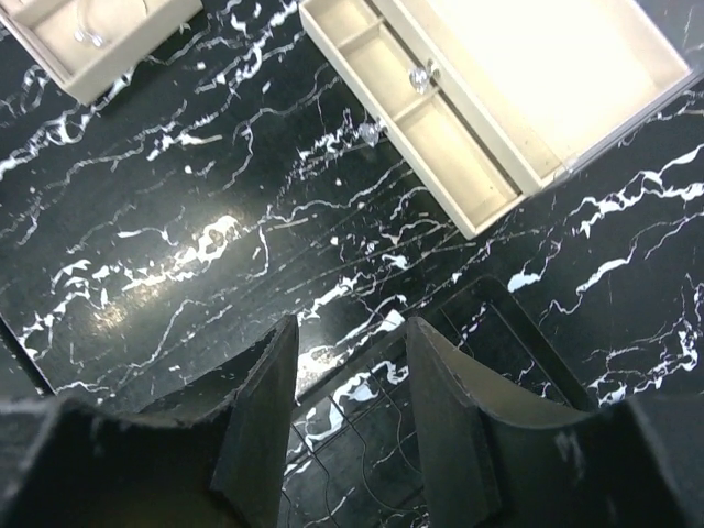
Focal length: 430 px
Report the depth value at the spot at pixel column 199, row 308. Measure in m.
Approximately 0.351 meters

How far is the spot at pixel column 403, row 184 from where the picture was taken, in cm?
Approximately 35.6 centimeters

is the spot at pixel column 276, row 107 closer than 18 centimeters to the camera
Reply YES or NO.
NO

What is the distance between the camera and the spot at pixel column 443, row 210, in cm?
Approximately 35.4 centimeters

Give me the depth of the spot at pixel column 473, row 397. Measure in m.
Approximately 0.079 meters

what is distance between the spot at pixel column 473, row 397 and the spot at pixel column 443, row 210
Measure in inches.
Approximately 11.4 inches

